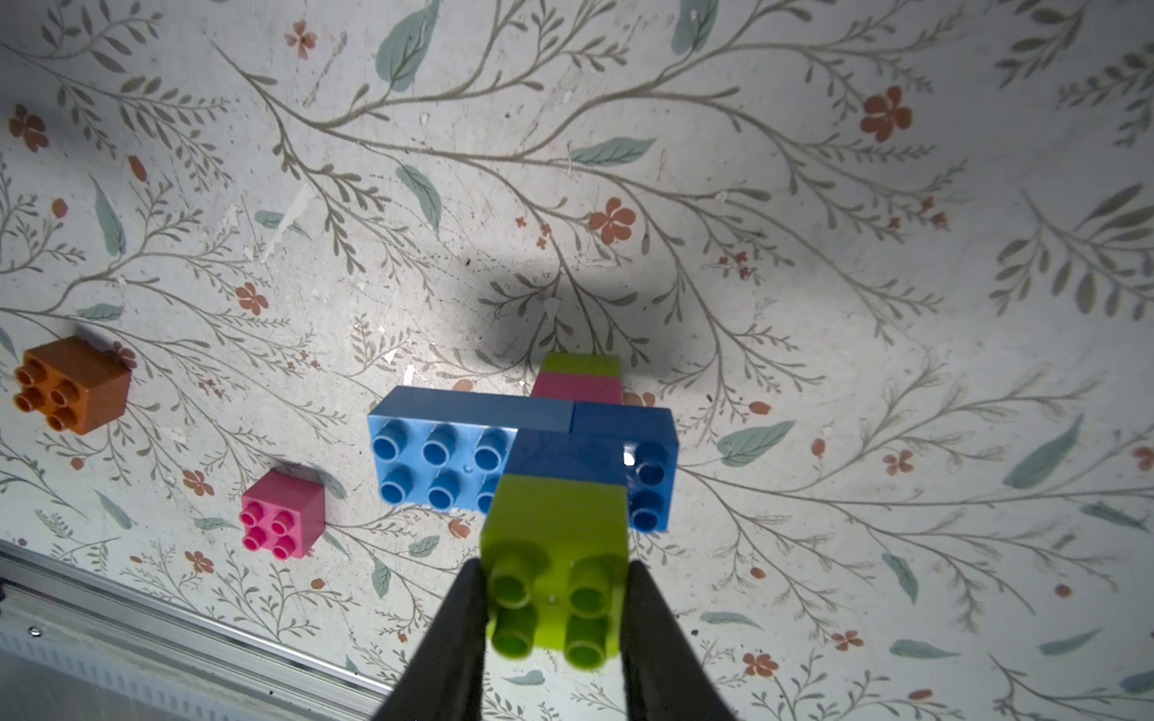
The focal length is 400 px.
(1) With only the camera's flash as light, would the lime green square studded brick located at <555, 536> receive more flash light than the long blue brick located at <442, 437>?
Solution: yes
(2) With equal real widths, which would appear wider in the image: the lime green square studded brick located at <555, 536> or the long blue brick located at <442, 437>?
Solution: the lime green square studded brick
